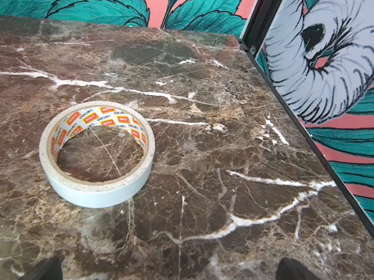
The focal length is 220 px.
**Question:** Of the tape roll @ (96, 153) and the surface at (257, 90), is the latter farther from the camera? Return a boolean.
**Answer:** true

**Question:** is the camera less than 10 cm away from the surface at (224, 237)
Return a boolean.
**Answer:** false

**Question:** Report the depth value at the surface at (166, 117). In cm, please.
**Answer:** 24.9 cm

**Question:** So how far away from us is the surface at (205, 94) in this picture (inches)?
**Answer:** 11.4 in

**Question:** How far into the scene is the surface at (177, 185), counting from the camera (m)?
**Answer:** 0.198 m

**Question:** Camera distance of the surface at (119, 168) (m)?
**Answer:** 0.195 m

